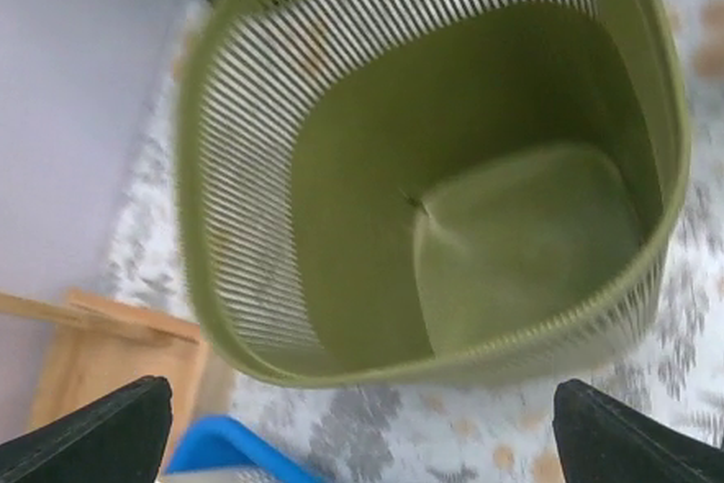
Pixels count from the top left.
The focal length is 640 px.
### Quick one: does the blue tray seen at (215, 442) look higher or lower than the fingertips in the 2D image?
Lower.

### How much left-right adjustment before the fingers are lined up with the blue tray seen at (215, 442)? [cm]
Left 12.8 cm.

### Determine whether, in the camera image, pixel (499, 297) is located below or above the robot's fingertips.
Above.

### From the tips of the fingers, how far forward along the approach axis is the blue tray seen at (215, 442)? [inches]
6.8 in.

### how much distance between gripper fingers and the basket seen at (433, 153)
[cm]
44.1 cm.

